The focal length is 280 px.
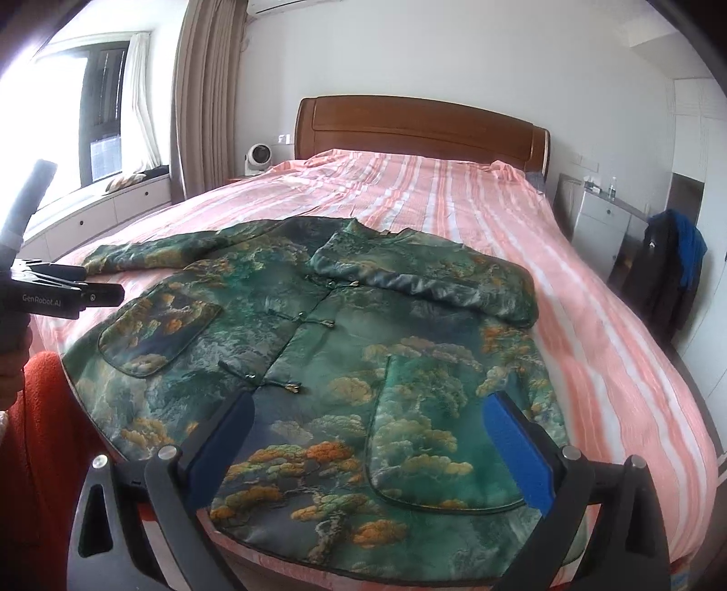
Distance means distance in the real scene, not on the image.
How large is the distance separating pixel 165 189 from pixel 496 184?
254.9cm

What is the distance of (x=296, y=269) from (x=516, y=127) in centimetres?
199.5

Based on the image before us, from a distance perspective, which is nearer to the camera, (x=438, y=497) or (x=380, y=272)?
(x=438, y=497)

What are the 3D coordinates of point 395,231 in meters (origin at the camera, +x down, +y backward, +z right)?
(-0.207, -0.692, 0.073)

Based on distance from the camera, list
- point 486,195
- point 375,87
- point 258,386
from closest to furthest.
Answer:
point 258,386
point 486,195
point 375,87

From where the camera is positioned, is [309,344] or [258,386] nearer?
[258,386]

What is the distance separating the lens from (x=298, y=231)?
532 millimetres

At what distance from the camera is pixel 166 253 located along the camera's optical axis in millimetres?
411

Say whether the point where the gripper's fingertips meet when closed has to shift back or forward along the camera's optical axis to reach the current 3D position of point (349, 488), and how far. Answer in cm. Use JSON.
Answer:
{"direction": "forward", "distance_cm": 2.7}

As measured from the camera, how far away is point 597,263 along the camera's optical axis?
4.513ft

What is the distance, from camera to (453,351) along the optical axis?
26.7 cm

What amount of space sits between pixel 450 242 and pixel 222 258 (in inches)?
17.16

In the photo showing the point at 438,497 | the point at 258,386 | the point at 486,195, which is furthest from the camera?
the point at 486,195

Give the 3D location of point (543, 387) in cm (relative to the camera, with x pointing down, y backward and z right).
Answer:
(7.1, -21.9, 16.8)

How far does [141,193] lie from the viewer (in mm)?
1513

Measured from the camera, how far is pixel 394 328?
294mm

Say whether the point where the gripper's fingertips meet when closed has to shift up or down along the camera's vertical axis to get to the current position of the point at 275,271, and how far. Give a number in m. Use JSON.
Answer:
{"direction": "up", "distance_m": 0.097}

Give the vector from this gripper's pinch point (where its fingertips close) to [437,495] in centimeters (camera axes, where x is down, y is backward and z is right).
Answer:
(8.4, -2.1, 4.5)

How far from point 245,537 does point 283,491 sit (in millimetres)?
44

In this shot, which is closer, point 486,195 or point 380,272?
point 380,272

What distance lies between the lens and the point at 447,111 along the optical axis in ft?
4.99

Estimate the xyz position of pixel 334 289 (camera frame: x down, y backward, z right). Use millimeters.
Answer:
(-30, -371, -43)

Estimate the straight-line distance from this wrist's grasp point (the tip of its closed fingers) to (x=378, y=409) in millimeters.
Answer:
89

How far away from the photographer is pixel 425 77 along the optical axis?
149.2cm

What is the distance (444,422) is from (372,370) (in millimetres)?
78

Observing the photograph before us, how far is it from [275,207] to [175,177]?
1.84m

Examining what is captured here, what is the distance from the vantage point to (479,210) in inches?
42.12
